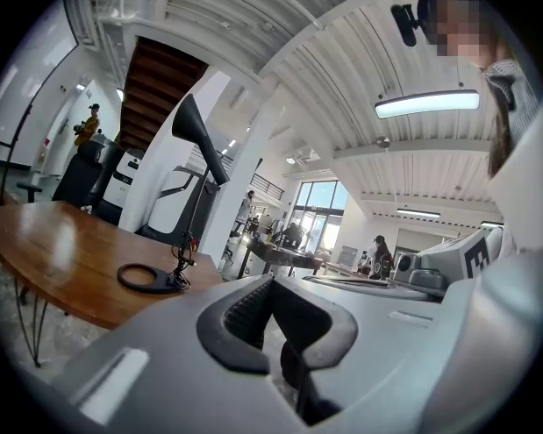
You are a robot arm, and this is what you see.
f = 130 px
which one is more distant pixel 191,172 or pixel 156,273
Pixel 191,172.

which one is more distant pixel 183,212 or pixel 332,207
Pixel 332,207.

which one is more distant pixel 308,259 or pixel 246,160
Pixel 308,259.

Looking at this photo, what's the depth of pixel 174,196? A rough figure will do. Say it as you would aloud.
One hundred thirty-one centimetres.

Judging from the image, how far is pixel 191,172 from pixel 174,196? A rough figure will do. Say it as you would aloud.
Thirty-five centimetres.

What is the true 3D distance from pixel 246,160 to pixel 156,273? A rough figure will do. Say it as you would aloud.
One hundred twenty centimetres.

